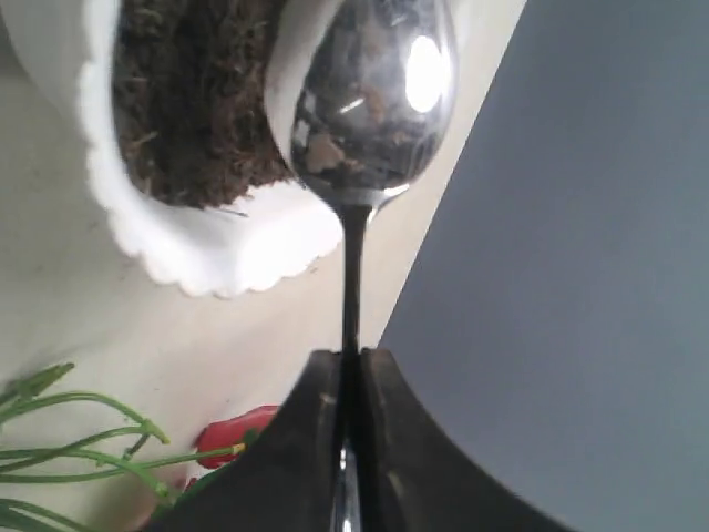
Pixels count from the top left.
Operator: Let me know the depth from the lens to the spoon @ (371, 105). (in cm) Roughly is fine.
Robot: 10 centimeters
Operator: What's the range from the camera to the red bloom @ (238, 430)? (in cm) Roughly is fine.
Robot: 38 centimeters
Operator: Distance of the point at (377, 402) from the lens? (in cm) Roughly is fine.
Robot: 9 centimeters
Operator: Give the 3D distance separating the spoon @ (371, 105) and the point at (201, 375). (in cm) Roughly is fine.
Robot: 27 centimeters
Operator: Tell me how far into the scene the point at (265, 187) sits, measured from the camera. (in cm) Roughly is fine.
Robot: 16 centimeters
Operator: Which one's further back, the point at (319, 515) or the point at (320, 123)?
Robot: the point at (320, 123)
